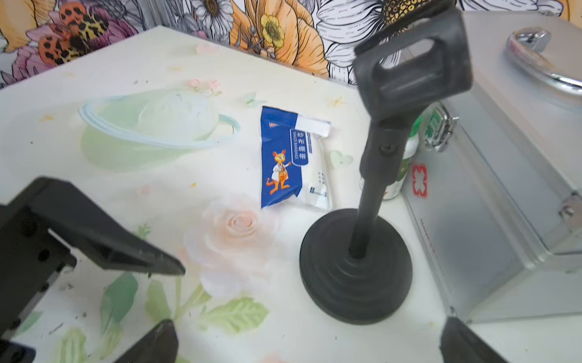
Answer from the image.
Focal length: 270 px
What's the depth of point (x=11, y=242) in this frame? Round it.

Roughly 6 in.

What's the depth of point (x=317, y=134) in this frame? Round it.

Roughly 14 in.

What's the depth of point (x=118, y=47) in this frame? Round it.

Roughly 24 in.

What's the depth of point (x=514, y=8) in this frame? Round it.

Roughly 13 in.

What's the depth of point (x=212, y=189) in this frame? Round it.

Roughly 13 in.

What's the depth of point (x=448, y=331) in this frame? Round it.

Roughly 3 in.

